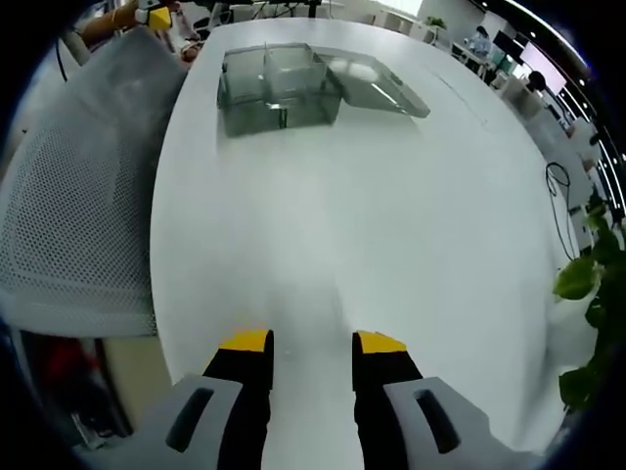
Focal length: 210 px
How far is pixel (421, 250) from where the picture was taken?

16.0 centimetres.

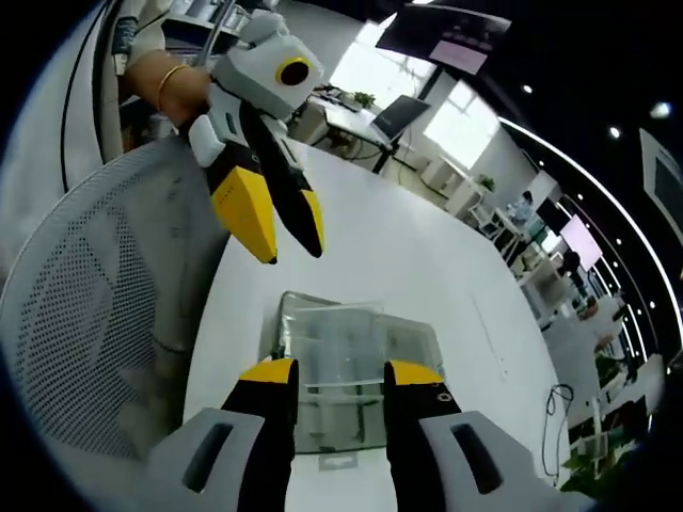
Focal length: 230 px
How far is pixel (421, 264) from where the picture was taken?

49.6 centimetres.

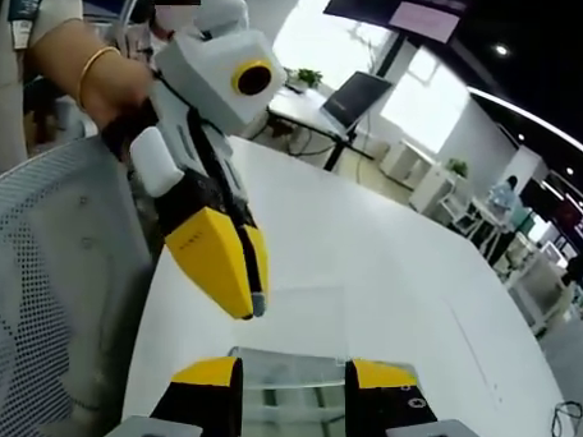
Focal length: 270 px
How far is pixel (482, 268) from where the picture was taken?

85.5 centimetres.

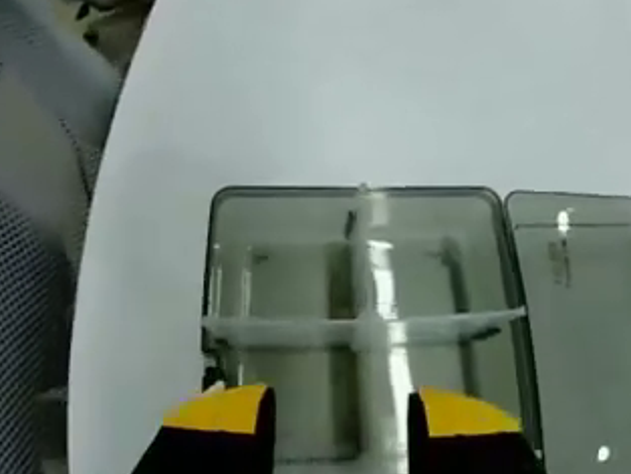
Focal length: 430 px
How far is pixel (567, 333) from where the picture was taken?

15.7 centimetres.

